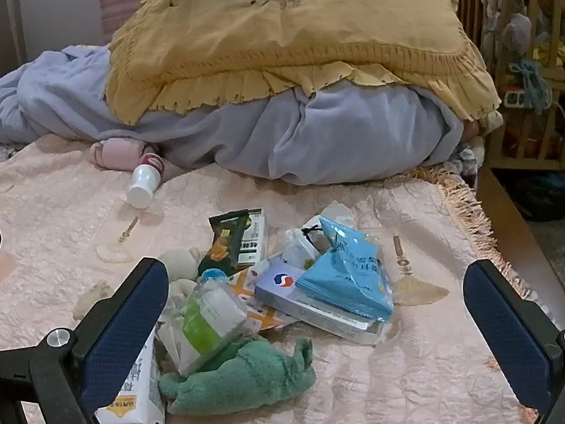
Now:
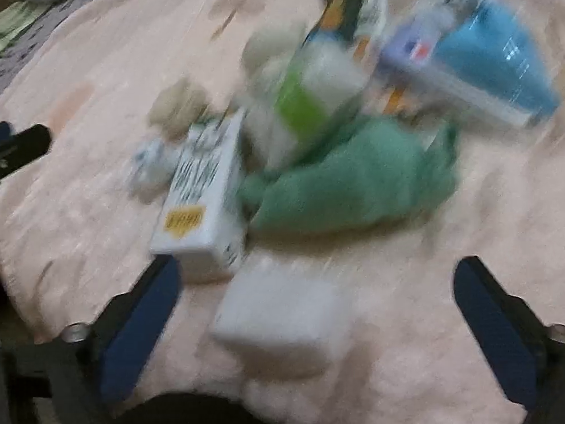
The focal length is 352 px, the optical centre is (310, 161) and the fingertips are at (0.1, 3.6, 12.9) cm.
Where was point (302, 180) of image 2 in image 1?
[205, 381]
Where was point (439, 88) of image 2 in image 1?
[301, 309]
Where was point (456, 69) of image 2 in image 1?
[314, 294]
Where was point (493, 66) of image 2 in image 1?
[343, 289]
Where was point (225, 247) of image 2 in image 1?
out of view
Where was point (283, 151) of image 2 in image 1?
[189, 361]
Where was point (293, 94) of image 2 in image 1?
[194, 323]
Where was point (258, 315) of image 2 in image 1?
out of view
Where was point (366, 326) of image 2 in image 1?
out of view
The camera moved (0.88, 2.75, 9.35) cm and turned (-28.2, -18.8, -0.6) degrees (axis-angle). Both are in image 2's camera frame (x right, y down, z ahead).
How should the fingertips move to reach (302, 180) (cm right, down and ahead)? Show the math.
In image 1: (205, 381)
Lens distortion: too large to triangulate
Depth ≈ 18.4 cm
Right of the camera = (x - centre x) × depth / focal length = (302 - 310) × 18.4 / 352 = -0.4 cm
Down from the camera = (y - centre y) × depth / focal length = (180 - 161) × 18.4 / 352 = 1.0 cm
Offset = (right, down, depth) - fingertips = (-0.4, 1.0, 18.4) - (0.1, 3.6, 12.9) = (-0.5, -2.6, 5.5) cm
Between the fingers? no
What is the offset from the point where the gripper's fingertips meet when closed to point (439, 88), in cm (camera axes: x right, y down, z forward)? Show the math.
In image 1: (301, 309)
Lens distortion: too large to triangulate
Depth ≈ 20.9 cm
Right of the camera ≈ 8.2 cm
Down from the camera ≈ -4.6 cm
Offset = (right, down, depth) - fingertips = (8.2, -4.6, 20.9) - (0.1, 3.6, 12.9) = (8.1, -8.2, 8.0) cm
Between the fingers? no
